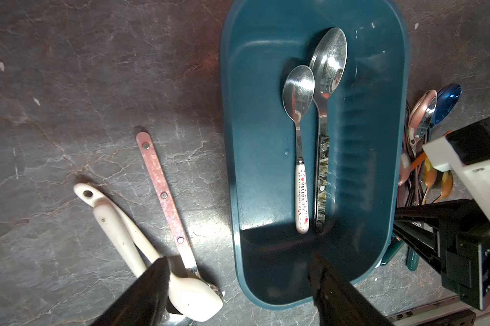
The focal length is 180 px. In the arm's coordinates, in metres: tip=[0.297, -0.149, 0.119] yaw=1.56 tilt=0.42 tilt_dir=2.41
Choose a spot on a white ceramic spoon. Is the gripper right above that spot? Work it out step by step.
White ceramic spoon: pixel (116, 226)
Going straight down, the gripper lands at: (211, 195)
Gap right in the image ≈ -0.087 m
Gap up in the image ≈ -0.014 m
Image right, in the arm's axes = (cos(yaw), sin(yaw)) = (cos(1.56), sin(1.56)) = (0.011, 1.000)
Image up, in the arm's axes = (-sin(yaw), cos(yaw)) = (-1.000, 0.011)
Move = gap right * image right + gap up * image up = -0.087 * (0.011, 1.000) + (-0.014) * (-1.000, 0.011) = (0.013, -0.087) m
Goal = tip + move = (0.297, -0.149) + (0.013, -0.087) = (0.310, -0.236) m
Distance to move = sqrt(0.013^2 + (-0.087)^2) = 0.088 m
Lined up (within 0.02 m)? 0.088 >= 0.02, so no
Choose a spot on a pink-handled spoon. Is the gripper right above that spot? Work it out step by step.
Pink-handled spoon: pixel (162, 183)
Going straight down, the gripper lands at: (211, 195)
Gap right in the image ≈ -0.047 m
Gap up in the image ≈ 0.019 m
Image right, in the arm's axes = (cos(yaw), sin(yaw)) = (cos(1.56), sin(1.56)) = (0.011, 1.000)
Image up, in the arm's axes = (-sin(yaw), cos(yaw)) = (-1.000, 0.011)
Move = gap right * image right + gap up * image up = -0.047 * (0.011, 1.000) + 0.019 * (-1.000, 0.011) = (-0.020, -0.047) m
Goal = tip + move = (0.297, -0.149) + (-0.020, -0.047) = (0.277, -0.196) m
Distance to move = sqrt((-0.020)^2 + (-0.047)^2) = 0.051 m
Lined up (within 0.02 m)? 0.051 >= 0.02, so no
